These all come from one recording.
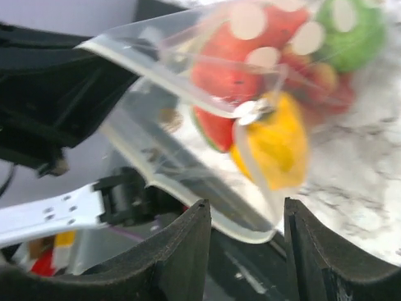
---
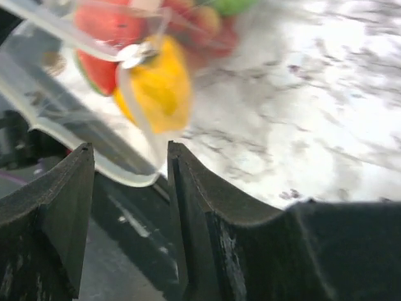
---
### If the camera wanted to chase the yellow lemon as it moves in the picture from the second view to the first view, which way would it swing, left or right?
Right

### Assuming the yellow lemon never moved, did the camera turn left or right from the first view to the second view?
Right

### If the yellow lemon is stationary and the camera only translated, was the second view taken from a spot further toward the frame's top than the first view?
No

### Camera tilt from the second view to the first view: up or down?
Up

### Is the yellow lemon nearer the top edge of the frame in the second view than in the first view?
Yes

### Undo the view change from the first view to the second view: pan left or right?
Left

